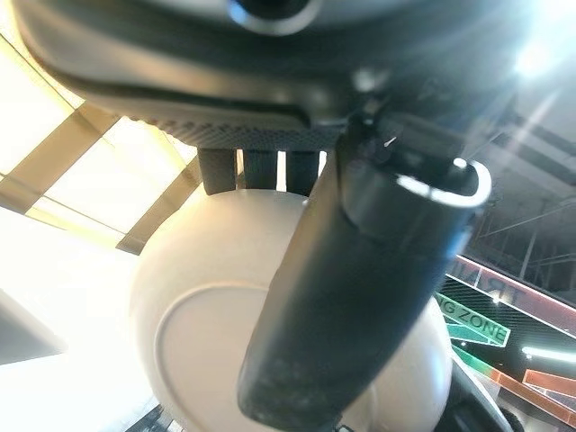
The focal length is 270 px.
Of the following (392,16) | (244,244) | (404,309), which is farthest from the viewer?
(244,244)

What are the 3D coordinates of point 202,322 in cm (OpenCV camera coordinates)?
(-3.7, 3.6, 10.3)

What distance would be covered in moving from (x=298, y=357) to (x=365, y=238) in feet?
0.13

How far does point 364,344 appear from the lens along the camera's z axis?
0.213ft

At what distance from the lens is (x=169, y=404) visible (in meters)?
0.13

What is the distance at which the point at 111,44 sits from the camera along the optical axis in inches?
1.69

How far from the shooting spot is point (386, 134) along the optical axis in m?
0.05

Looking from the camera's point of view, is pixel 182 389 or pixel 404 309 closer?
pixel 404 309

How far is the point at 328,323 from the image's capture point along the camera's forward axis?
6.4 centimetres

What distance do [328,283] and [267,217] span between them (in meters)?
0.04

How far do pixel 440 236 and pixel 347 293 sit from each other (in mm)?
22

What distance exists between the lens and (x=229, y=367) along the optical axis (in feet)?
0.36

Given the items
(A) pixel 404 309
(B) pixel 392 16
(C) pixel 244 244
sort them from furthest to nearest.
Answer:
(C) pixel 244 244
(A) pixel 404 309
(B) pixel 392 16

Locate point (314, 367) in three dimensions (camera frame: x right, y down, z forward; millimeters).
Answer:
(4, 36, 71)

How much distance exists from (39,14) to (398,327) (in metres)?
0.09

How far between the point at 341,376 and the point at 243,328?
0.04 meters

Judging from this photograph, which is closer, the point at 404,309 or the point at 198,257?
the point at 404,309

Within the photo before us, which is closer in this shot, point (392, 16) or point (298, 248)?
point (392, 16)

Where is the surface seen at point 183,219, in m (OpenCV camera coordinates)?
(-0.045, -0.003, 0.106)

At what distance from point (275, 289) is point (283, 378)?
25 millimetres

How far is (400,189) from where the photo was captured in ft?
0.15

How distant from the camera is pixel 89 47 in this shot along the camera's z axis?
4.4 cm

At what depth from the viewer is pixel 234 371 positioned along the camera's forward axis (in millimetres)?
111
